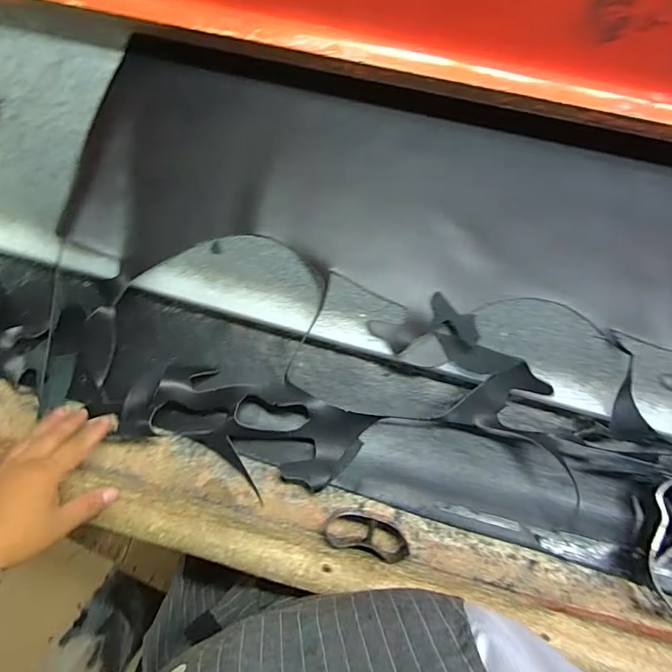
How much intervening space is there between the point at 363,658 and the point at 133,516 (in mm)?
271

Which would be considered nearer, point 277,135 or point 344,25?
point 344,25

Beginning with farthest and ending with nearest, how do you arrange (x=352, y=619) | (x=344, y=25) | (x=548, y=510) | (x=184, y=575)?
(x=184, y=575) → (x=548, y=510) → (x=344, y=25) → (x=352, y=619)

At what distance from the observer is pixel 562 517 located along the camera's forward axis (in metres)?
0.472

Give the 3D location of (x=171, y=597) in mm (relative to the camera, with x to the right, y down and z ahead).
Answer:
(-197, 313, 543)

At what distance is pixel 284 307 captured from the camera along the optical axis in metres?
0.480

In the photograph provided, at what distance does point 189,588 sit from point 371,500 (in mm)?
276

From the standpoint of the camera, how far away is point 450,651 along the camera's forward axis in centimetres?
23.7

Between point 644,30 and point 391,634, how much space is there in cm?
48.4

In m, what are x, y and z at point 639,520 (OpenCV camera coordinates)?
(0.306, 0.185, 0.478)

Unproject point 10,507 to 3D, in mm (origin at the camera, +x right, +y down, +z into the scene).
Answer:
(-253, 133, 343)

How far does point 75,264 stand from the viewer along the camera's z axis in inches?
18.76

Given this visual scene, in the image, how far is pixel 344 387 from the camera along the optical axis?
0.499 m

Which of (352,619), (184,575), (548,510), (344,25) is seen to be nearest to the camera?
(352,619)

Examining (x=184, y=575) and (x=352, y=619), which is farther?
(x=184, y=575)

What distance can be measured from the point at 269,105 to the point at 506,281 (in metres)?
0.324

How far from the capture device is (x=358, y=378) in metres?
0.503

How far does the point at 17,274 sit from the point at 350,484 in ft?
1.478

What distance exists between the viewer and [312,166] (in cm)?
49.9

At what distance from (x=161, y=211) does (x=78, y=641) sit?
3.993ft

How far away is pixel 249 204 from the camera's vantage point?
0.498 m

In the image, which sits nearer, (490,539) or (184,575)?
(490,539)

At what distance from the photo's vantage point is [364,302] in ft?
1.580
